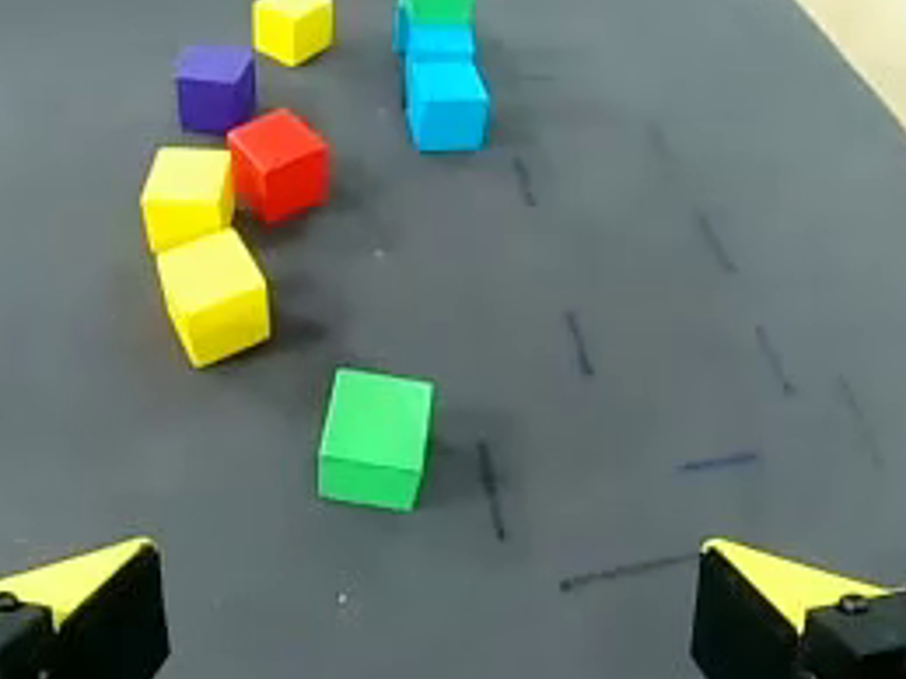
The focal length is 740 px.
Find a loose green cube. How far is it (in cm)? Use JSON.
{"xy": [383, 435], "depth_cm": 20.7}
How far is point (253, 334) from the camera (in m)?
0.25
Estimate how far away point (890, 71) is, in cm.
216.8
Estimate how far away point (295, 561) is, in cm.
20.9
